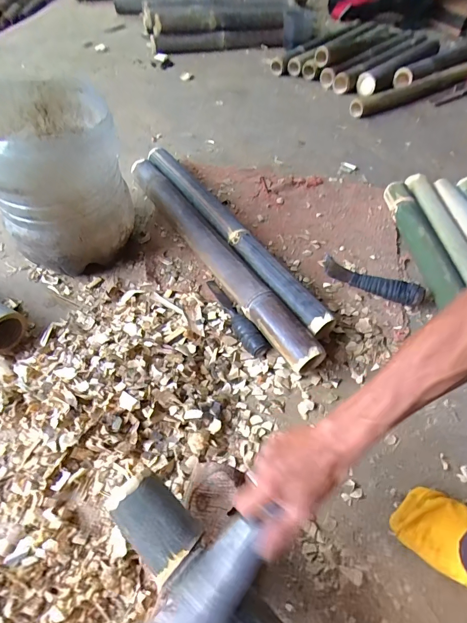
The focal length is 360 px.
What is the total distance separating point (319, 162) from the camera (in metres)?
1.006

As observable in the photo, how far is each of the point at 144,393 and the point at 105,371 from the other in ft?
0.244

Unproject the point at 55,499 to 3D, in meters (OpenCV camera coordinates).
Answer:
(-0.236, 0.249, 0.478)

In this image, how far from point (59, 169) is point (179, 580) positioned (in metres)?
0.555

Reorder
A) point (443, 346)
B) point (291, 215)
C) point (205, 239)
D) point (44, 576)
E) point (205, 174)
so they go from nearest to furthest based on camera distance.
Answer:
point (443, 346) → point (44, 576) → point (205, 239) → point (291, 215) → point (205, 174)

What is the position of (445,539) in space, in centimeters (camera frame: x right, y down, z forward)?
(26.1, 28.1, 44.5)

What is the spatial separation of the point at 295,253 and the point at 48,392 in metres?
0.529

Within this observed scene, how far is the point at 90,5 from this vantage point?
75.34 inches

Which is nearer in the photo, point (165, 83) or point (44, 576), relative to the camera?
point (44, 576)

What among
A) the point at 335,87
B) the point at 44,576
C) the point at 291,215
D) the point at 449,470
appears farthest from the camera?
the point at 335,87

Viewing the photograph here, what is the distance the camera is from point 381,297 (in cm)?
69.5

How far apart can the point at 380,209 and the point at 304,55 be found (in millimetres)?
852

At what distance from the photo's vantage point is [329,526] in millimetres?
479

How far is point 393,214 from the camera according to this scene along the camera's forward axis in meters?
0.816

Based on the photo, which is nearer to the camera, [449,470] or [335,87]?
[449,470]

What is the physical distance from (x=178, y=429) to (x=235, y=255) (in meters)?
0.331

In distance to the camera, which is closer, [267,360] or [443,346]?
[443,346]

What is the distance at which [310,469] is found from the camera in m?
0.353

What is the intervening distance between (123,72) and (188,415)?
55.64 inches

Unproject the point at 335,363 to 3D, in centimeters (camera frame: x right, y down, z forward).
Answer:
(17.5, 9.0, 62.3)

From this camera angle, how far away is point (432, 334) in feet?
1.102

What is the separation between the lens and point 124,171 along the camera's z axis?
97.6 cm

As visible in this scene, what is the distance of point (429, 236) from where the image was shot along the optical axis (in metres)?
0.694
